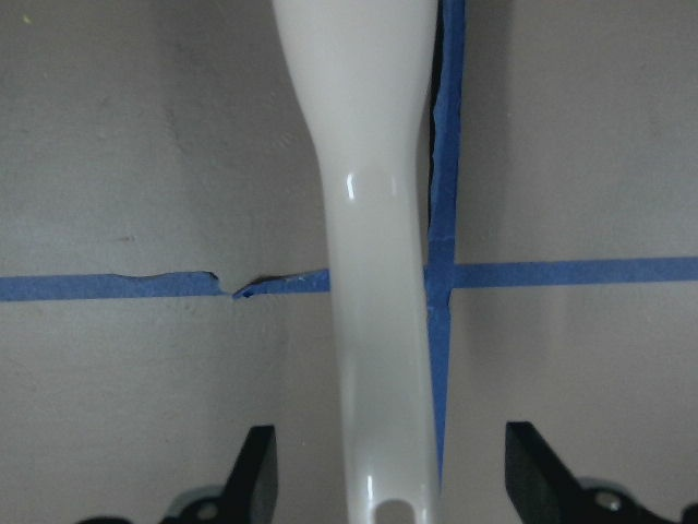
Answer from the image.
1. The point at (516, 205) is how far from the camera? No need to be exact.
0.18 m.
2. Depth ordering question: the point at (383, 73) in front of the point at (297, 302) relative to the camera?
yes
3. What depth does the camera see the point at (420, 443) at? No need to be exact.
The camera is 0.12 m from the point at (420, 443).
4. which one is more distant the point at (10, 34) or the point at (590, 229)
The point at (590, 229) is the more distant one.
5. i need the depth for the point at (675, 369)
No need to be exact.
Somewhere near 0.21 m.
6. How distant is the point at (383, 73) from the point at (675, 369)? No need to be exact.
Roughly 0.18 m.
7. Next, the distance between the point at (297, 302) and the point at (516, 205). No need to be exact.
My estimate is 0.09 m.
